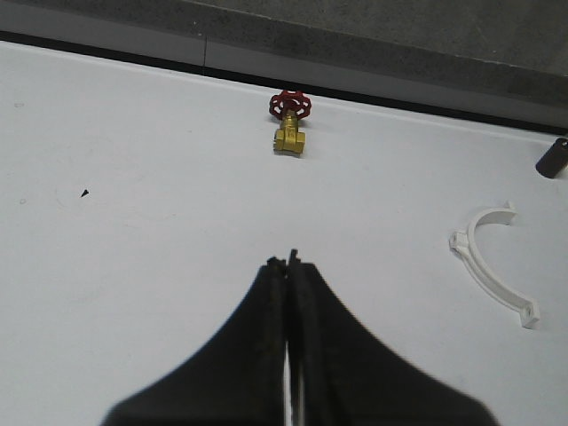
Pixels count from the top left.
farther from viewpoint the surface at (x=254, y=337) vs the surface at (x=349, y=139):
the surface at (x=349, y=139)
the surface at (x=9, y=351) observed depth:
31.1 centimetres
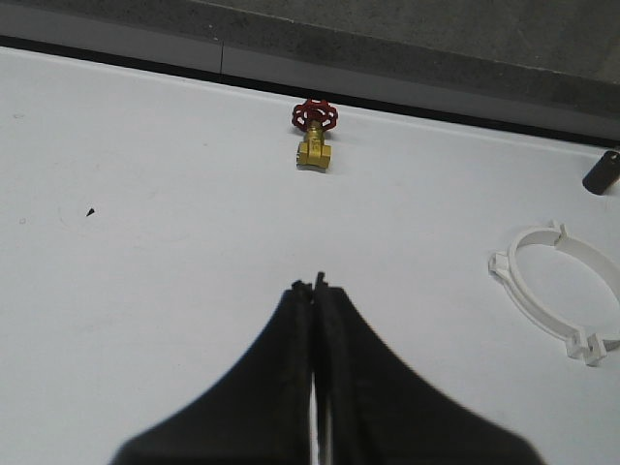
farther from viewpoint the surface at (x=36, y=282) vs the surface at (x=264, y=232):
the surface at (x=264, y=232)
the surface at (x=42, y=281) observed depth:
36.3 centimetres
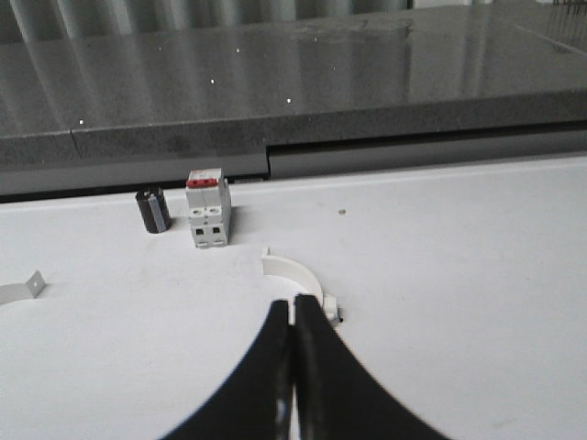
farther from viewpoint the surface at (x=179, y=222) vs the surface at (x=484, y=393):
the surface at (x=179, y=222)
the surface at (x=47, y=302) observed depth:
43.4 centimetres
